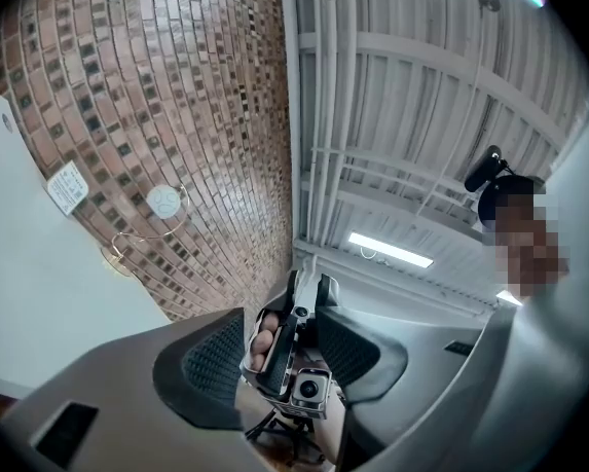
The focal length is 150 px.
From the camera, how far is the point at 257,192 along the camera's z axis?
125.4cm

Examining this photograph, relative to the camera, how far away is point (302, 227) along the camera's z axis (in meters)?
2.95

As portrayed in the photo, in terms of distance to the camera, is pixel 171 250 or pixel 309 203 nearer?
pixel 171 250

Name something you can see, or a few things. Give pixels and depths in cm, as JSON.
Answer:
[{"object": "card stand", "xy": [163, 202], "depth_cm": 43.9}]

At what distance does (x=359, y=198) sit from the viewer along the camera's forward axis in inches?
79.52

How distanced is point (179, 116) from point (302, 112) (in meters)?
1.67

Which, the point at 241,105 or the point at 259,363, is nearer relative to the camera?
the point at 259,363

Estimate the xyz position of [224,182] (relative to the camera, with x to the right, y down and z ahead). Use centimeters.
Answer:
(-43.1, -33.3, 87.6)

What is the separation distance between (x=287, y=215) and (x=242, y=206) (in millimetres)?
1030

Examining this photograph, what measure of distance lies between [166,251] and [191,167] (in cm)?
45.3

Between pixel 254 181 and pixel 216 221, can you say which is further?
pixel 254 181

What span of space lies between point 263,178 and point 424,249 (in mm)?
2820

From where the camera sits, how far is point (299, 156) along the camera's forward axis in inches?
69.06

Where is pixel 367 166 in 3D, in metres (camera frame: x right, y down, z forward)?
(0.944, -0.884, 1.805)

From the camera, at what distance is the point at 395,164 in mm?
1451

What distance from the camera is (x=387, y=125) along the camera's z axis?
54.46 inches

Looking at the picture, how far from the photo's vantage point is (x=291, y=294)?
0.409ft

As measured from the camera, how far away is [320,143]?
1491 mm
